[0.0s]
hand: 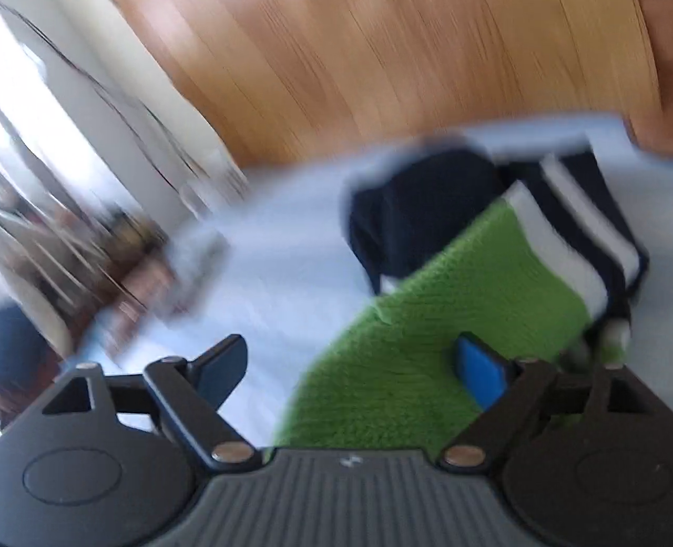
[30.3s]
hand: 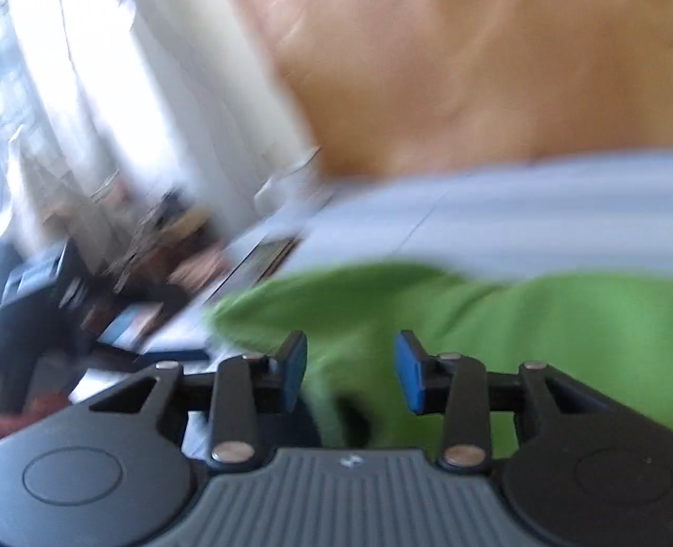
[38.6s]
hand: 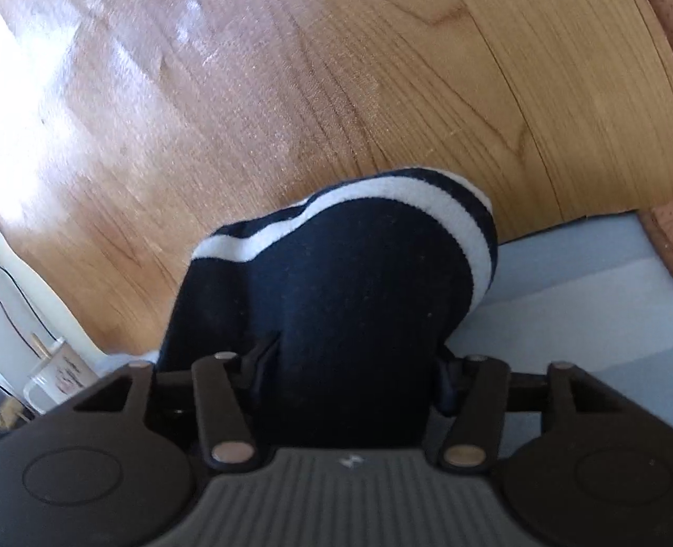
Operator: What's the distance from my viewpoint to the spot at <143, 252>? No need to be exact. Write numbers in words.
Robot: thirty-three centimetres
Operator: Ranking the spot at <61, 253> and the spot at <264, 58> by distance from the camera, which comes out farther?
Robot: the spot at <61, 253>
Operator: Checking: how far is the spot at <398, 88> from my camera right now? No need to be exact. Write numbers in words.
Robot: eighteen centimetres
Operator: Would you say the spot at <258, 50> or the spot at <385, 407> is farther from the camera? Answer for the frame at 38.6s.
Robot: the spot at <258, 50>
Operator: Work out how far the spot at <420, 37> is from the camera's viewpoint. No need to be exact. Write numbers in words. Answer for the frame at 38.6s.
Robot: sixteen centimetres
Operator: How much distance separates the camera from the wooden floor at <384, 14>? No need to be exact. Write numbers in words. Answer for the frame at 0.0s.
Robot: forty centimetres
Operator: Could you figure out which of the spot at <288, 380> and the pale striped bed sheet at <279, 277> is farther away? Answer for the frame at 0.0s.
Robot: the pale striped bed sheet at <279, 277>
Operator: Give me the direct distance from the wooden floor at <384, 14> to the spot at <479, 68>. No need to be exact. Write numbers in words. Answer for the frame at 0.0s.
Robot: thirteen centimetres
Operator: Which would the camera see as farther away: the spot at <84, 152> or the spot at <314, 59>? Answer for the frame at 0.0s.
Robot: the spot at <84, 152>
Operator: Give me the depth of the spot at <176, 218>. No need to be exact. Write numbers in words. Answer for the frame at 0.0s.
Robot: ninety-one centimetres
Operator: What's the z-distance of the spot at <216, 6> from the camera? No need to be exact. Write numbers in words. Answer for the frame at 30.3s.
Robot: seventy-one centimetres
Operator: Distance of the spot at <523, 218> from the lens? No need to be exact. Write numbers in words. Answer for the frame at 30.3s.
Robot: thirty-eight centimetres
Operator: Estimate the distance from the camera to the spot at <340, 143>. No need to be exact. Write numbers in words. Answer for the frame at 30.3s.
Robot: sixty-four centimetres
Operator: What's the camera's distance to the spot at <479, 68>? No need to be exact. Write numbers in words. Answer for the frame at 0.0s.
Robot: forty-one centimetres
